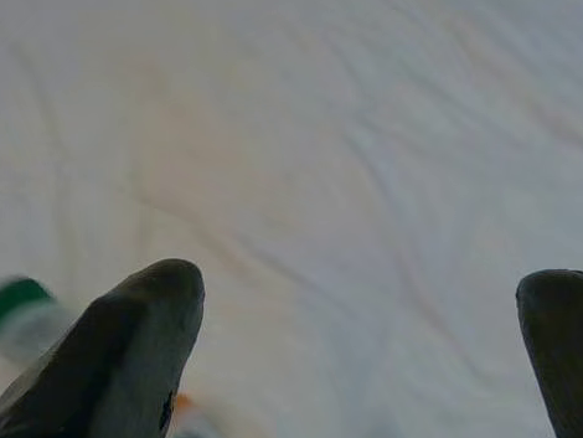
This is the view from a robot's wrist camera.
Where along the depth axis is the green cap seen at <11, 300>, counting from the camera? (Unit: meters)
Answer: 0.24
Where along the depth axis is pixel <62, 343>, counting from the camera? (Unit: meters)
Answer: 0.07
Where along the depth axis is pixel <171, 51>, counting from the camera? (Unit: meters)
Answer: 0.40
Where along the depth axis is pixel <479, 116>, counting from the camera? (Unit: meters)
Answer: 0.38
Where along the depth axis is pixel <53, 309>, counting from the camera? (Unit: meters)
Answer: 0.25
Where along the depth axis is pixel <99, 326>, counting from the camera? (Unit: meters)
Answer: 0.07
